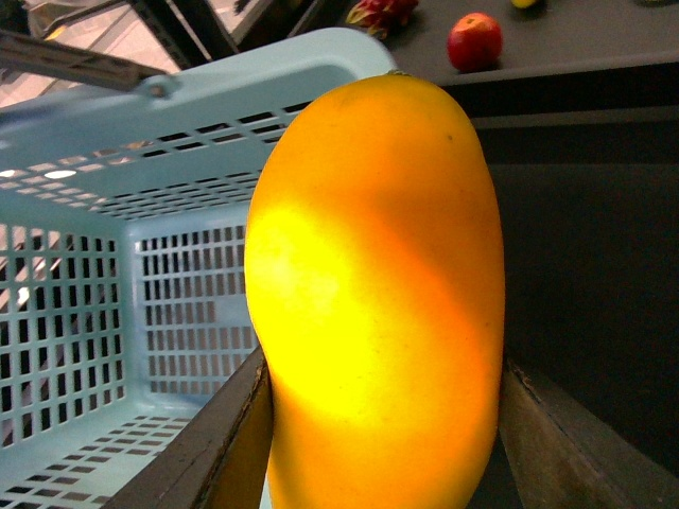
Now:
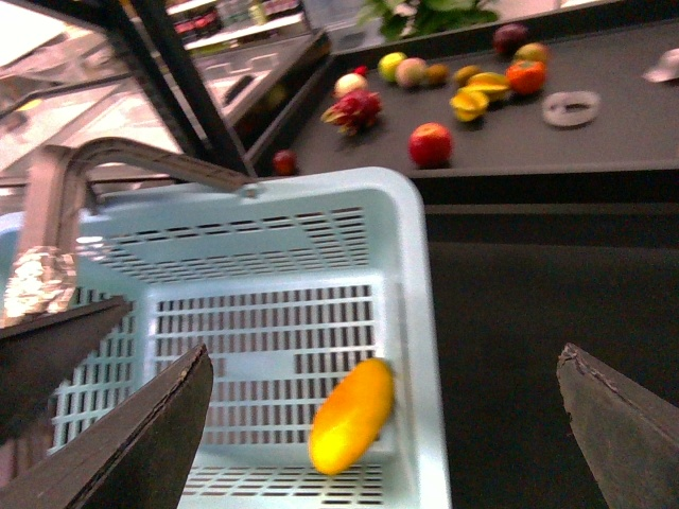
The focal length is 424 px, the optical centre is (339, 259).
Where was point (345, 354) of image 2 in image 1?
hidden
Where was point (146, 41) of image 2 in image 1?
out of view
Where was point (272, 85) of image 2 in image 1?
out of view
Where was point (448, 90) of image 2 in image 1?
out of view
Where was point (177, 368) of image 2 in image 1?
on the gripper
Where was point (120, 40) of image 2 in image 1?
out of view
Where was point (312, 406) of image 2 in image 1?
hidden
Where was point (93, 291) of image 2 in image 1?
[62, 240]
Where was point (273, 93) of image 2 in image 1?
out of view
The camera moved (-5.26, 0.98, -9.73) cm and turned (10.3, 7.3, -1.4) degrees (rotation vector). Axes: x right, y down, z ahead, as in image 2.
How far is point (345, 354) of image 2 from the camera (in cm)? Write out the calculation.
Same point in image 1: hidden, so can't triangulate
Depth ~ 48.3 cm
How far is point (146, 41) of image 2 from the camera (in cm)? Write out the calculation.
Same point in image 1: out of view, so can't triangulate
Depth ~ 70.1 cm
